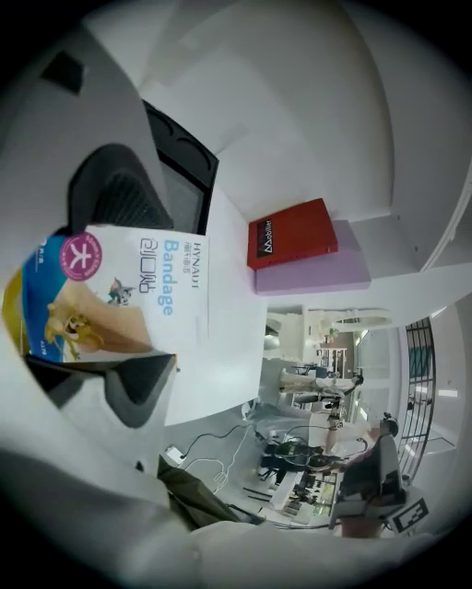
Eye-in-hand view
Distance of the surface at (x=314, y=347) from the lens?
51.5 in
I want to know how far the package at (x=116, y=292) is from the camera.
2.4 in
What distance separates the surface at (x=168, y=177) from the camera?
6.0 in
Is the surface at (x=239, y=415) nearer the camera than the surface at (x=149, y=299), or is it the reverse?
the surface at (x=149, y=299)
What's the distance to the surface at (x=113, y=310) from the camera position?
2.4 in
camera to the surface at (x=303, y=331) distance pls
40.7 in
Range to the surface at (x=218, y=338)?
11.5 in
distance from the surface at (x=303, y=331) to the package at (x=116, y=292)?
46.2 in
